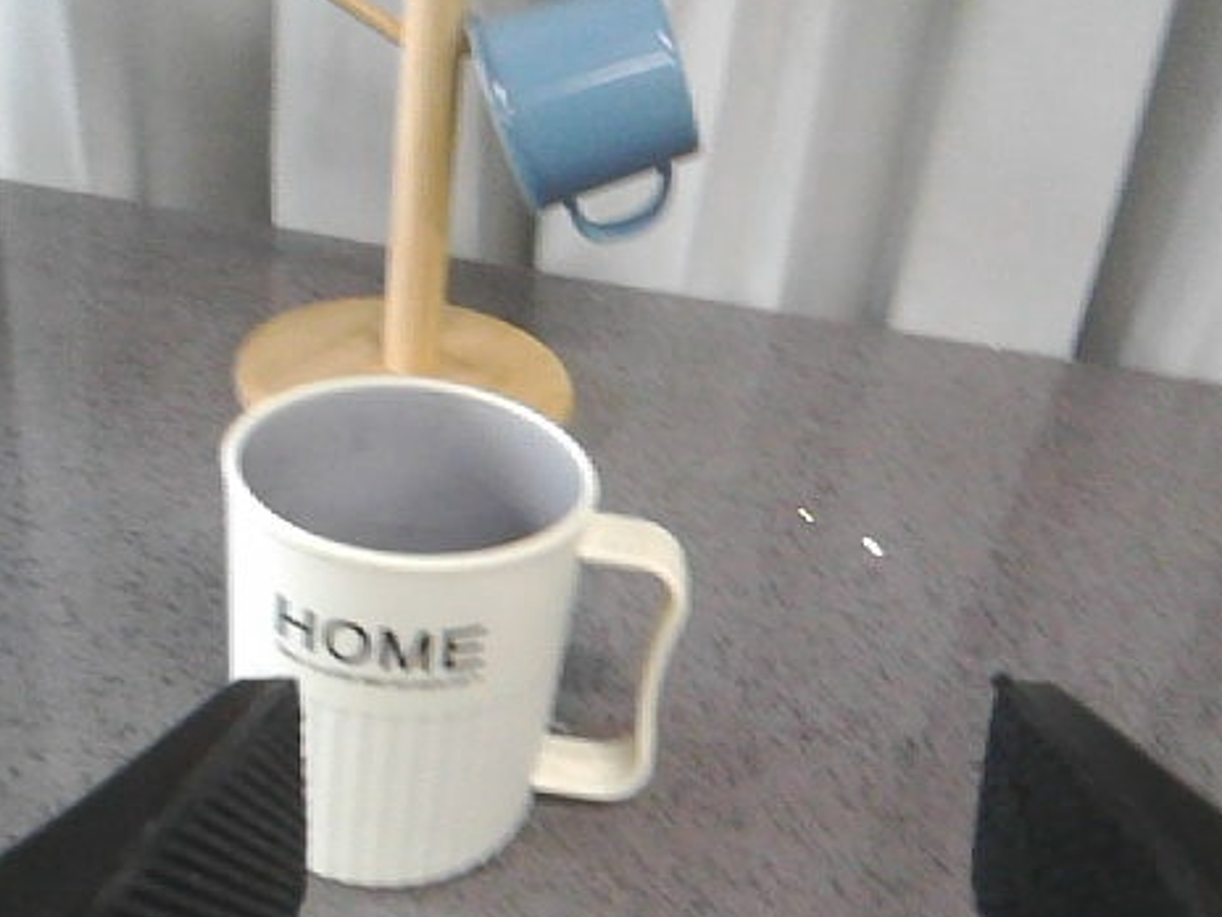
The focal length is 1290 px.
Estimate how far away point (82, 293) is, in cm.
54.2
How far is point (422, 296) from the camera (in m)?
0.49
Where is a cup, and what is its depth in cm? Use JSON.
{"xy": [414, 523], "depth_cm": 34.0}
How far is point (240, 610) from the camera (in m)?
0.28
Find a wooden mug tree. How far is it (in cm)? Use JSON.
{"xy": [414, 333], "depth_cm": 49.8}
